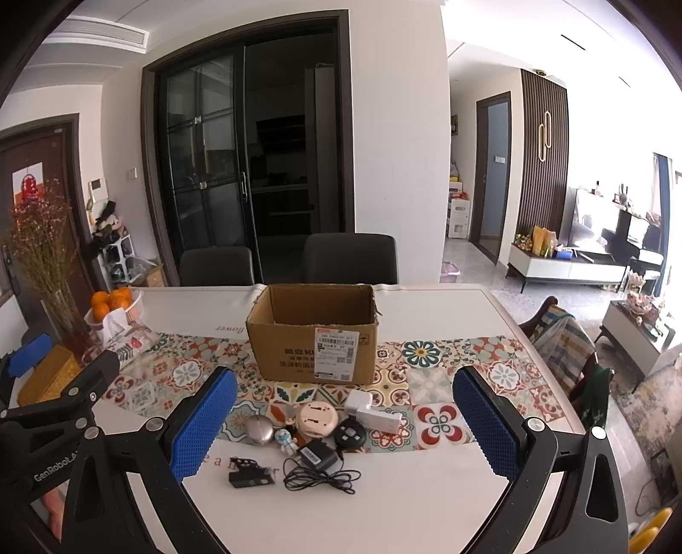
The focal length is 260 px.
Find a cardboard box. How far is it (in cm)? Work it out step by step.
Position in the image: (297, 349)
Endpoints: (248, 332), (377, 335)
Size in the image = √((377 − 248)² + (335 − 332)²) = 129 px
Actual size ≈ 23.1 cm
Depth = focal length × actual size / size in the image = 260 × 23.1 / 129 = 46.6 cm
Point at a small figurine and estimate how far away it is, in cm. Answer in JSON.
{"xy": [282, 437], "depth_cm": 37.7}
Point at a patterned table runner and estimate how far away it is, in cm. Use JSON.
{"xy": [415, 372], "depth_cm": 53.3}
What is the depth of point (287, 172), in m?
3.288
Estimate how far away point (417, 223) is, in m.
1.608
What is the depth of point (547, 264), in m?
2.035
